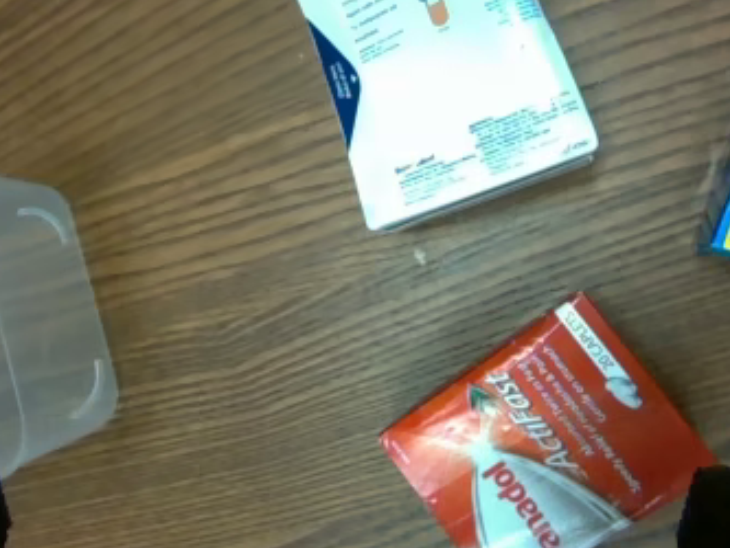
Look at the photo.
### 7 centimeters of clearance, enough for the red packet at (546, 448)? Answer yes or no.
No

